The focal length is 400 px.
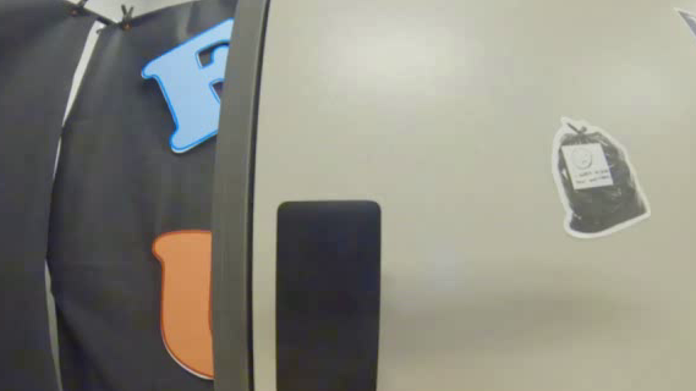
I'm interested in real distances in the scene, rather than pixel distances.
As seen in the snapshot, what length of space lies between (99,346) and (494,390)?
809 mm

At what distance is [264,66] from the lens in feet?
0.60

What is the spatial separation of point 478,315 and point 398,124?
0.305 feet

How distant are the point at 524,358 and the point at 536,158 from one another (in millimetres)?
91

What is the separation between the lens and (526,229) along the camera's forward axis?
14.3cm

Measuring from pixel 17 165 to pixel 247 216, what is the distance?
81.3cm

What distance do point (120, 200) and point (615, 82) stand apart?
0.83m

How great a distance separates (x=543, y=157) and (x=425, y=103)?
0.180 ft

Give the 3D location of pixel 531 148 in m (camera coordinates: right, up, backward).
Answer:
(0.075, 0.026, -0.151)

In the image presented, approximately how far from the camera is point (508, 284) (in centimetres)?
13.8

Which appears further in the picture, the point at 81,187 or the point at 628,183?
the point at 81,187

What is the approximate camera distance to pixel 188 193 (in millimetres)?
717

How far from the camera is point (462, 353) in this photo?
134mm

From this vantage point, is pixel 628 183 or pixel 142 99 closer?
pixel 628 183

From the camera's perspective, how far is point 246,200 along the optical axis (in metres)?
0.17

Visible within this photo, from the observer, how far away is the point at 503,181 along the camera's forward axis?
0.15 metres

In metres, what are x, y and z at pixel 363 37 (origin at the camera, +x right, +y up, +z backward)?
(0.009, 0.089, -0.178)

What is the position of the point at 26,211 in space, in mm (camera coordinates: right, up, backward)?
(-671, 13, -631)

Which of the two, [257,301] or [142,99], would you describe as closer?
[257,301]

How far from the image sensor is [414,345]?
0.14 m

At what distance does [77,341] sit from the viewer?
25.41 inches
